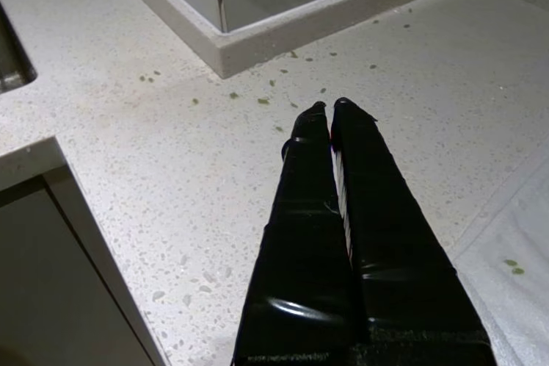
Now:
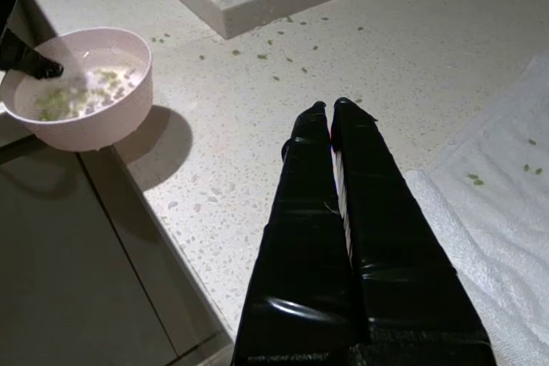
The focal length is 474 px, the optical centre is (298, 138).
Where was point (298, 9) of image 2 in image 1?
[303, 43]
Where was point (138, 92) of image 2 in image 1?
moved
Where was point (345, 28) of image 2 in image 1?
[356, 65]
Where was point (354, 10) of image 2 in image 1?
[366, 44]
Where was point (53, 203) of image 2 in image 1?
[30, 257]
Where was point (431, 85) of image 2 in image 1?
[455, 139]
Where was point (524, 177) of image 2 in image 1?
out of view
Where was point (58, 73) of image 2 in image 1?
moved
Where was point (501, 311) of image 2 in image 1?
out of view
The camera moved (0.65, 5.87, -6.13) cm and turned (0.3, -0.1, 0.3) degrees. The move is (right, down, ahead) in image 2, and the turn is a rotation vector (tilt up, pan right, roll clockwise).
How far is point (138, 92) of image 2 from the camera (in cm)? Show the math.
In image 1: it moved, so can't triangulate
Depth ~ 38.1 cm
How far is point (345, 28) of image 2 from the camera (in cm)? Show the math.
In image 1: (356, 65)
Lens distortion: small
With the camera's turn undone = (356, 65) rotated by (-0.3, 0.1, -0.3) degrees = (356, 67)
Disparity in y = 67 - 28 = 39 px
Pixels from centre = 67 - 138 = -71 px
Depth = (focal length * move down - pixels from centre * move ahead) / disparity = (474 * 5.87 - (-71) * (-6.13)) / 39 = (2782.38 - 435.23) / 39 = 2347.15 / 39 = 60.2 cm
